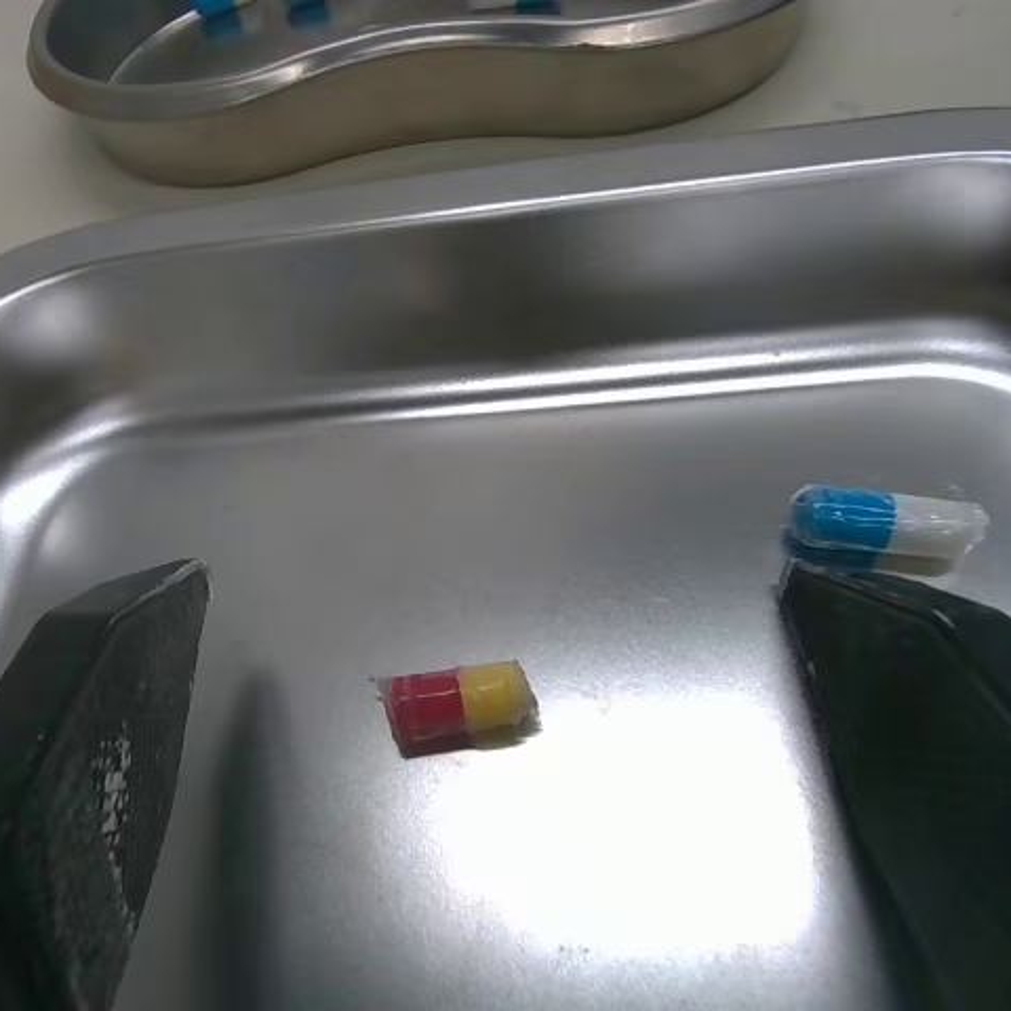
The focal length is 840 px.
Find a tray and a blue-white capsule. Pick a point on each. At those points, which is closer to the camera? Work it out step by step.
Tray: at (506, 411), depth ≈ 12.8 cm
Blue-white capsule: at (830, 517), depth ≈ 10.2 cm
Compare the depths: 10.2 < 12.8
Answer: blue-white capsule
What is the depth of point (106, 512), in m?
0.131
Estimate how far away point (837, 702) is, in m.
0.089
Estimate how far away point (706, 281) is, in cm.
12.0
